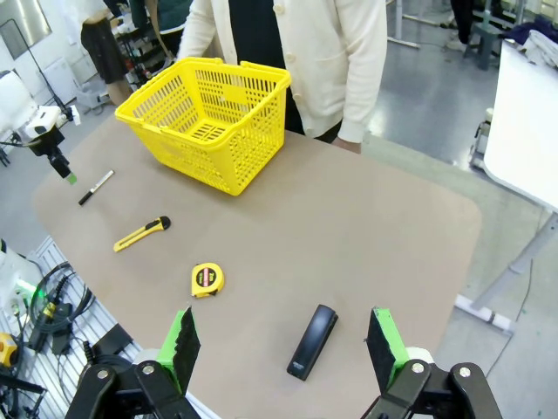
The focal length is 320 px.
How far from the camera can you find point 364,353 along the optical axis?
45.1cm

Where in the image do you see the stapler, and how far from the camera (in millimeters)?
(313, 341), 432 millimeters

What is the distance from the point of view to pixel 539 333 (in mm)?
1100

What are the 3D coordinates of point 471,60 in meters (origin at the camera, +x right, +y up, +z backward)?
(1.995, 1.625, -2.570)

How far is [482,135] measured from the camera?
181.0 cm

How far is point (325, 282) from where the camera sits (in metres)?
0.534

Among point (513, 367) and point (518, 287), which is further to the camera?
point (518, 287)

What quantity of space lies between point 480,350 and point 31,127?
1786 millimetres

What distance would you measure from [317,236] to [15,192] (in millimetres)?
3339

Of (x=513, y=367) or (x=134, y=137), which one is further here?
(x=513, y=367)

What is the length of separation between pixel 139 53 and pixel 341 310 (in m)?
3.082

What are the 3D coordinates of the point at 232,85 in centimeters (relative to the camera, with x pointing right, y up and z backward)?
(-11.3, 31.2, -70.5)

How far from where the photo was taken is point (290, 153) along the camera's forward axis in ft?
2.384

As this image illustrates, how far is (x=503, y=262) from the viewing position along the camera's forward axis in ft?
4.530

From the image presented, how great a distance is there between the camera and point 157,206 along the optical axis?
27.50 inches

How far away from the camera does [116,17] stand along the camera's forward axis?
2.299 m

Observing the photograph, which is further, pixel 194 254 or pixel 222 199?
pixel 222 199

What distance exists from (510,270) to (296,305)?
34.09 inches
